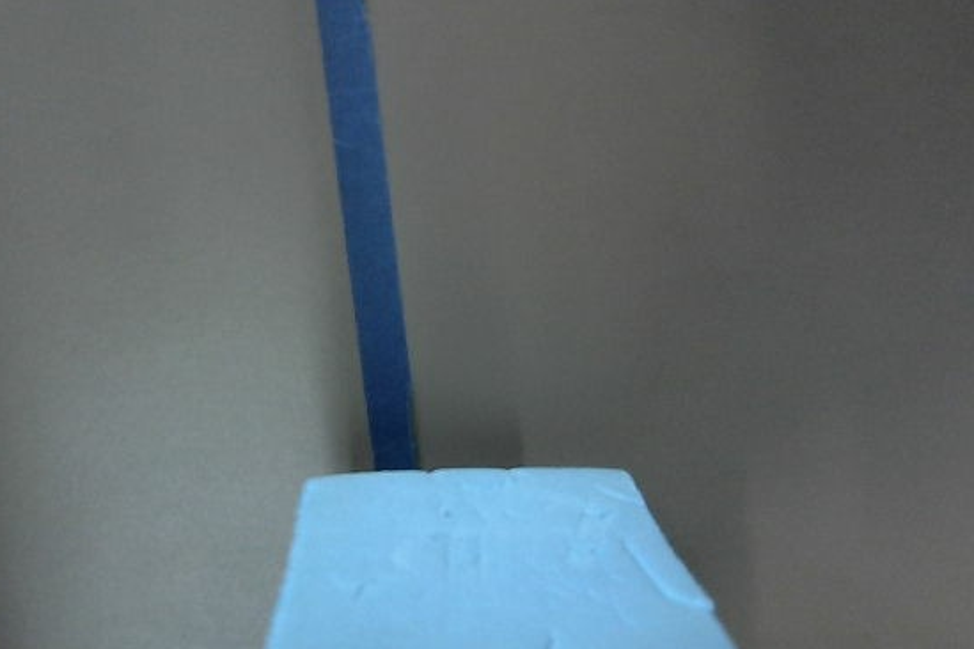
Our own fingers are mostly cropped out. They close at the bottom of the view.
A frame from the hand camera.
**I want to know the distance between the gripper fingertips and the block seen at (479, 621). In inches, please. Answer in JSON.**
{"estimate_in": 2.2}

